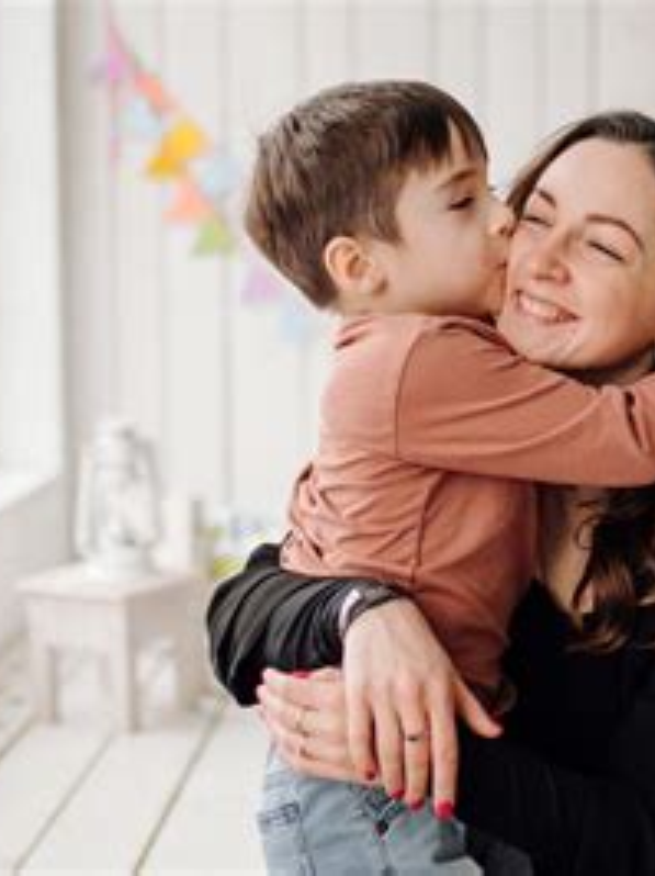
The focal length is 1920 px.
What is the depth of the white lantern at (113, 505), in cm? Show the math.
Edges: (121, 419), (116, 572)
Actual size ≈ 27.9 cm
Size in pixels = √((121 - 116)² + (572 - 419)²) = 153 px
Distance = focal length × actual size / size in pixels = 1920 × 27.9 / 153 = 350.1 cm
